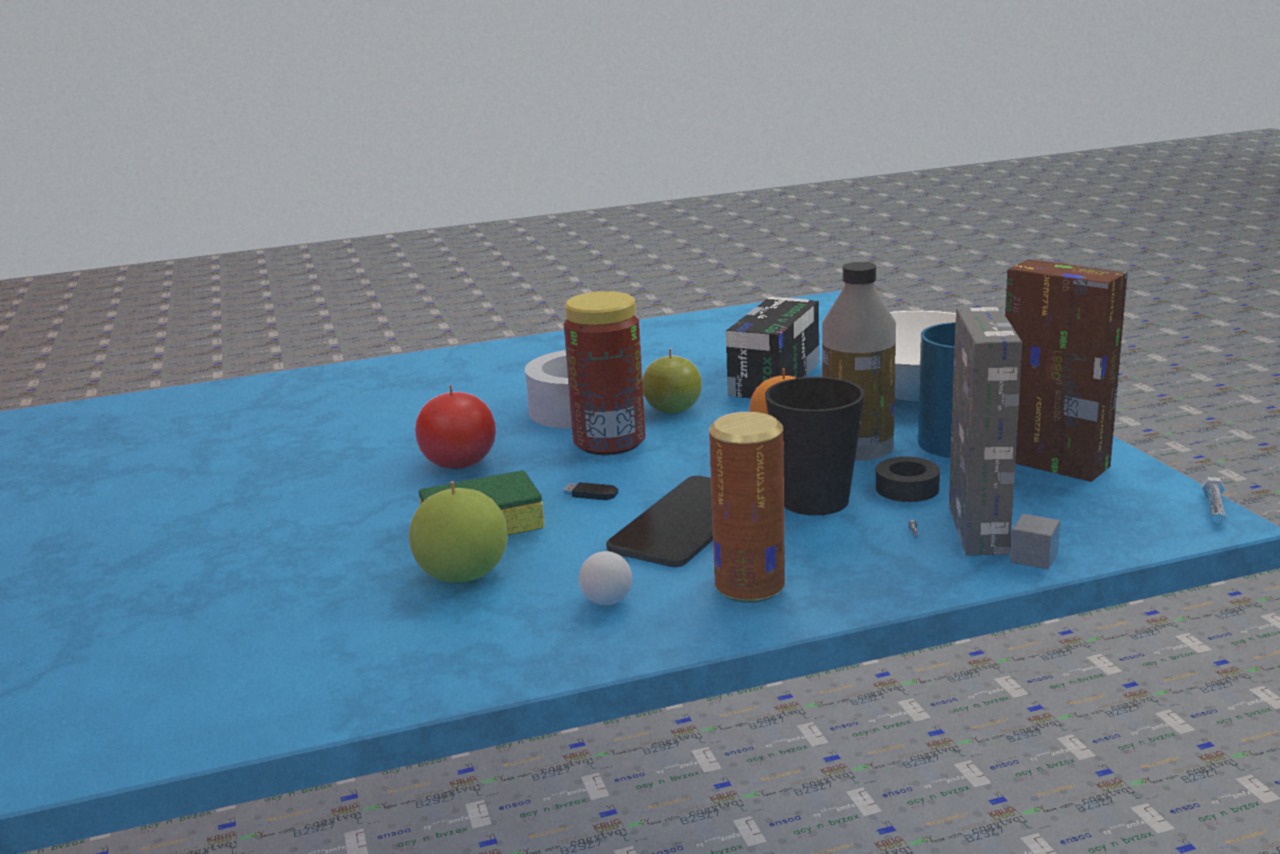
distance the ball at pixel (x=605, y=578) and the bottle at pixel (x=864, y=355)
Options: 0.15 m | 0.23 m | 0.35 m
0.35 m
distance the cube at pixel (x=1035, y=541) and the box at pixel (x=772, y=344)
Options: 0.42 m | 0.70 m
0.42 m
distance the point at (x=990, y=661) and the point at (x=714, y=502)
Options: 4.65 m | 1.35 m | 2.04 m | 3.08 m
1.35 m
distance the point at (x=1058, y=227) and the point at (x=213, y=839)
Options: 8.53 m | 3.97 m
3.97 m
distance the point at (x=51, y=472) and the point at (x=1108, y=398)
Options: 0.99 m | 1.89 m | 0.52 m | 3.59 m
0.99 m
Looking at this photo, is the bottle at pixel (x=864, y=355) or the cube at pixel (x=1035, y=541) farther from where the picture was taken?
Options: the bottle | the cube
the bottle
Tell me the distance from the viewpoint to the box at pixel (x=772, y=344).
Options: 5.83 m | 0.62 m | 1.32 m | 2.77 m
1.32 m
